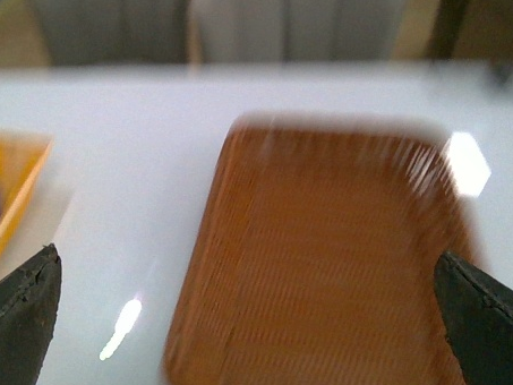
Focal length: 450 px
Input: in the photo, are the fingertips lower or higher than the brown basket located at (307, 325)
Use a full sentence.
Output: In the photo, the fingertips appear higher than the brown basket located at (307, 325).
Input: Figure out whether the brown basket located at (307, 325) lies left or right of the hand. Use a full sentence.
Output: The lateral correction needed for the brown basket located at (307, 325) is to the right.
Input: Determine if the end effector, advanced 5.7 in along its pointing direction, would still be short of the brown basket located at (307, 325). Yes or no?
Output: yes
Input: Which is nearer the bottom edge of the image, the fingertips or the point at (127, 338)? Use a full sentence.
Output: The point at (127, 338) is closer to the bottom edge than the fingertips.
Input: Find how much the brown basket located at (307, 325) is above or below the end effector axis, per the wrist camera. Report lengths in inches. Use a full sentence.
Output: The end-effector-frame vertical offset from the gripper line to the brown basket located at (307, 325) comes out to 10.1 in down.
